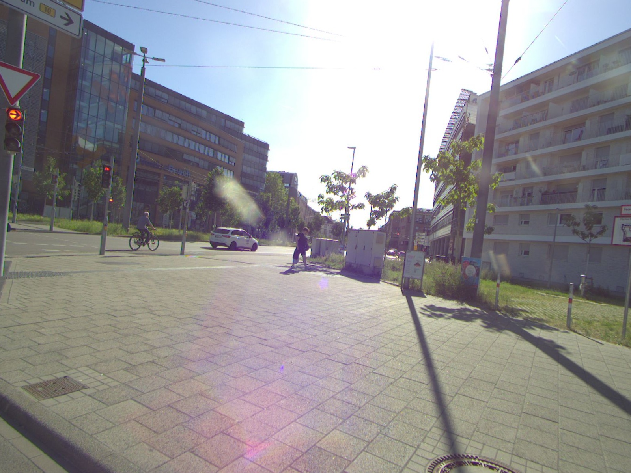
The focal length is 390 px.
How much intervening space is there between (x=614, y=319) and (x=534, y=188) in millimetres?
33198

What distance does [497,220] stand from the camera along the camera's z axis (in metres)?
44.4

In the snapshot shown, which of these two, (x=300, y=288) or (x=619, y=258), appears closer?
(x=300, y=288)

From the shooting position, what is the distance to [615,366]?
5422 mm

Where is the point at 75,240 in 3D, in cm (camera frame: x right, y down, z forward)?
(-1207, 19, 1991)

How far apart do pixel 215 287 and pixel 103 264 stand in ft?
15.6

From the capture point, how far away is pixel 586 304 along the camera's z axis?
15.0 meters

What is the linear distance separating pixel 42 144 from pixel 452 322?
70656mm

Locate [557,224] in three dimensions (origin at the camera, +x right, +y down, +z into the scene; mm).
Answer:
(23444, -1074, 37167)

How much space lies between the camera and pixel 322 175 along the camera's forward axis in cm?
2373

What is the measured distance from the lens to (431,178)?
1503 centimetres

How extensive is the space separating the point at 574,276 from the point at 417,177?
101ft

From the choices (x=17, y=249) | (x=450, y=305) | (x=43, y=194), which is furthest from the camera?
(x=43, y=194)

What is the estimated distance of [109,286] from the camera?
7.94 m

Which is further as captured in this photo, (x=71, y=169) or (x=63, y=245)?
(x=71, y=169)

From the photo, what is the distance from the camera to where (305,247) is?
16168mm

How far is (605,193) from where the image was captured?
3245cm

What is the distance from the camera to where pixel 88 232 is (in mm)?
25895

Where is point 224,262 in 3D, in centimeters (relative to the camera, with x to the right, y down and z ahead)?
(-374, 104, 1623)

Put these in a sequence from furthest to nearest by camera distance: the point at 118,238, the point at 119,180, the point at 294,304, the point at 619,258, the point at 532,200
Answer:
1. the point at 119,180
2. the point at 532,200
3. the point at 619,258
4. the point at 118,238
5. the point at 294,304

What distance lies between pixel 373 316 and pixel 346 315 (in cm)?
53

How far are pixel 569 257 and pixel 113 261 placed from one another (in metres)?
38.1

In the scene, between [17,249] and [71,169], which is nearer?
[17,249]
